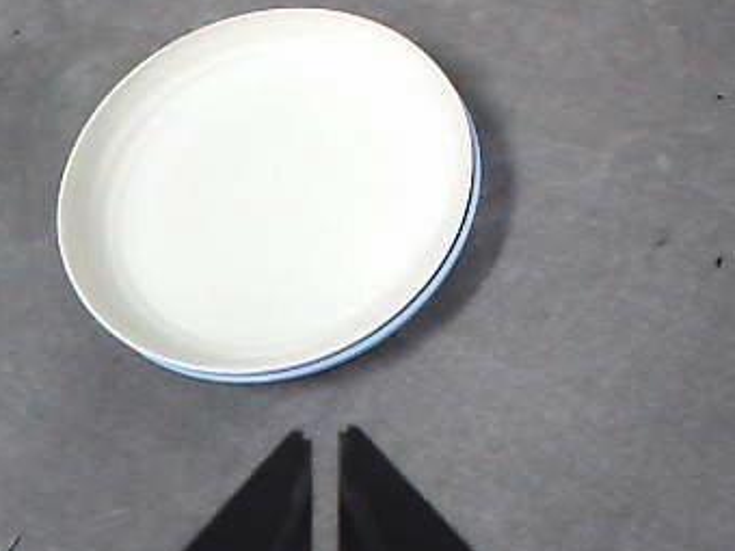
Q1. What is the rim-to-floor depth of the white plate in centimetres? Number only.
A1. 2.2

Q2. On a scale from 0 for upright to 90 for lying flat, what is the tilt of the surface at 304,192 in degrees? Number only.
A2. 89

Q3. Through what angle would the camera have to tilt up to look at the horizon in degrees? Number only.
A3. 59

